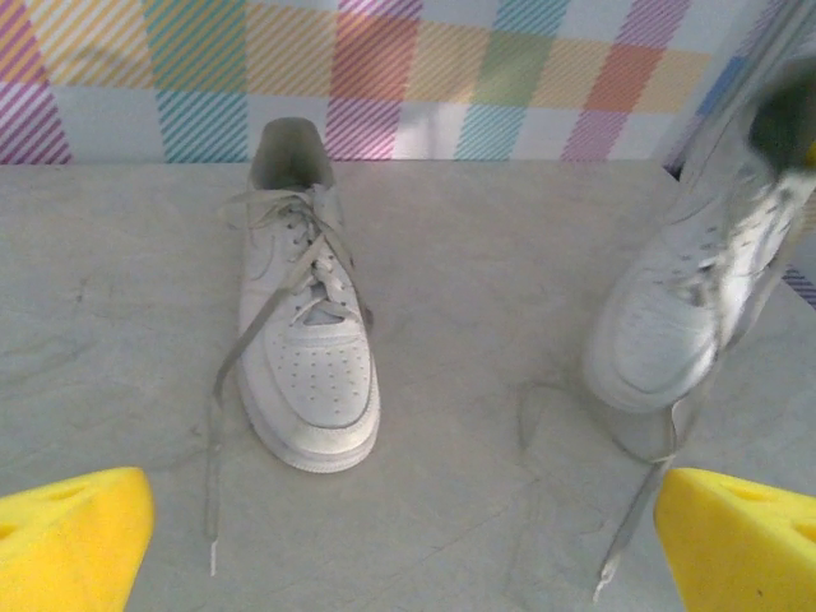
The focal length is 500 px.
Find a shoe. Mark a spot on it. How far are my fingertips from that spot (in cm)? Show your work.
Where the fingertips would meet: at (404, 497), depth ≈ 9.3 cm
Shoe: at (307, 372), depth ≈ 33.2 cm
Forward = object depth − fingertip depth = 33.2 − 9.3 = 23.9 cm
Right of the fingertips ≈ -6.2 cm
Down from the fingertips ≈ 0.8 cm
Total distance = √(forward² + right² + down²) = √(23.9² + (-6.2)² + 0.8²) = 24.7 cm
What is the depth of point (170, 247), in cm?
45.8
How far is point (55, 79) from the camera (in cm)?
45.4
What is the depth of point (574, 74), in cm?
63.0
